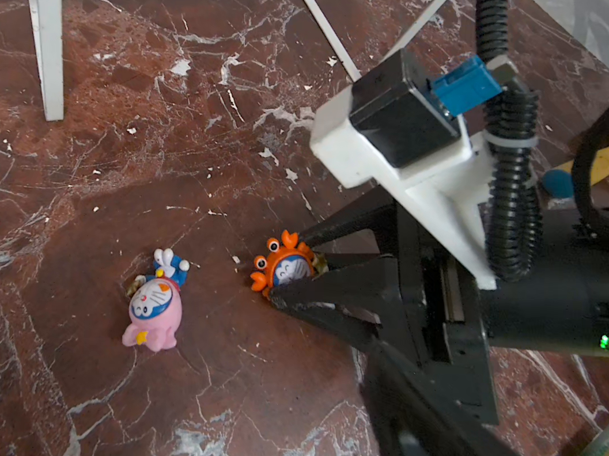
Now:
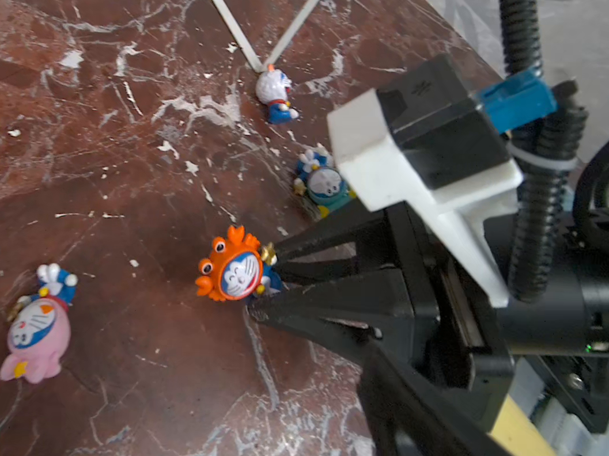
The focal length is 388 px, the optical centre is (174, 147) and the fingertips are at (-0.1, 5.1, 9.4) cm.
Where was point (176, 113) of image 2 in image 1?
[276, 122]
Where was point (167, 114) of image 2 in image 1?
[267, 122]
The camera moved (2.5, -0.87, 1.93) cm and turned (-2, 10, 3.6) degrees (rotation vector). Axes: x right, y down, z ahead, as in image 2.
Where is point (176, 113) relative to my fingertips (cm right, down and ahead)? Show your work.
In image 1: (276, 122)
Lens distortion: small
Corrected for the turn = (276, 122) rotated by (2, -10, -3.6) degrees = (204, 105)
Disparity in x = 204 - 176 = 28 px
Pixels from centre = 204 - 174 = 30 px
Depth = (focal length * move right - pixels from centre * move ahead) / disparity = (388 * 2.5 - 30 * 1.93) / 28 = (970 - 57.9) / 28 = 912.1 / 28 = 32.6 cm
Right of the camera ~ 0.1 cm
Down from the camera ~ -2.6 cm
From the fingertips = (right, down, depth) - fingertips = (0.1, -2.6, 32.6) - (-0.1, 5.1, 9.4) = (0.2, -7.7, 23.2) cm
Between the fingers? no
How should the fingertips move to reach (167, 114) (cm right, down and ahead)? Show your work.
In image 1: (267, 122)
Lens distortion: small
Corrected for the turn = (267, 122) rotated by (2, -10, -3.6) degrees = (196, 106)
Disparity in x = 196 - 167 = 29 px
Pixels from centre = 196 - 174 = 22 px
Depth = (focal length * move right - pixels from centre * move ahead) / disparity = (388 * 2.5 - 22 * 1.93) / 29 = (970 - 42.46) / 29 = 927.54 / 29 = 32.0 cm
Right of the camera ~ -0.6 cm
Down from the camera ~ -2.5 cm
From the fingertips = (right, down, depth) - fingertips = (-0.6, -2.5, 32.0) - (-0.1, 5.1, 9.4) = (-0.5, -7.6, 22.6) cm
Between the fingers? no
